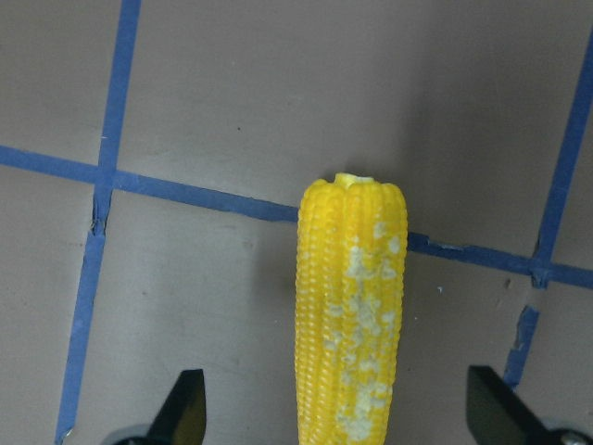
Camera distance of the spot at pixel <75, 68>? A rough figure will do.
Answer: The depth is 22 cm.
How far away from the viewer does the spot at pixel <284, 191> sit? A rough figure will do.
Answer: I'd say 23 cm.
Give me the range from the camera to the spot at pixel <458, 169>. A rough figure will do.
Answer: Roughly 22 cm from the viewpoint.
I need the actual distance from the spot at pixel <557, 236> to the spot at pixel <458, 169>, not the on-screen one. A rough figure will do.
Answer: Straight line: 6 cm.
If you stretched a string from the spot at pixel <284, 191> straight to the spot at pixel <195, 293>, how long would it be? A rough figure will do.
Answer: Approximately 7 cm.
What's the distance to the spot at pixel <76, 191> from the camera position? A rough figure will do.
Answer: Looks like 23 cm.
